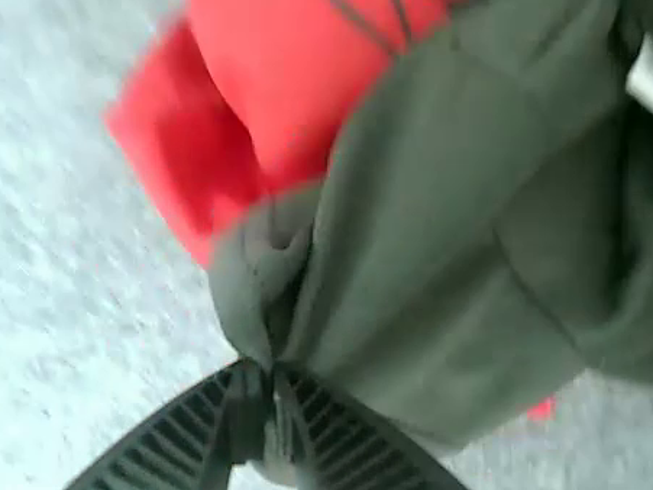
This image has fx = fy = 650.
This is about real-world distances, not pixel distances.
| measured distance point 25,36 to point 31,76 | 0.013 metres |
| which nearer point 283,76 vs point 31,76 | point 283,76 |
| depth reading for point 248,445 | 0.119 metres |
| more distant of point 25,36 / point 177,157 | point 25,36 |
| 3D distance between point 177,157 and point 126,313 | 0.078 metres |
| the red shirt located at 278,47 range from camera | 0.189 metres |
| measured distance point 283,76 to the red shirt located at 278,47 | 0.008 metres |
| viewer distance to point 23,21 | 0.231 metres |
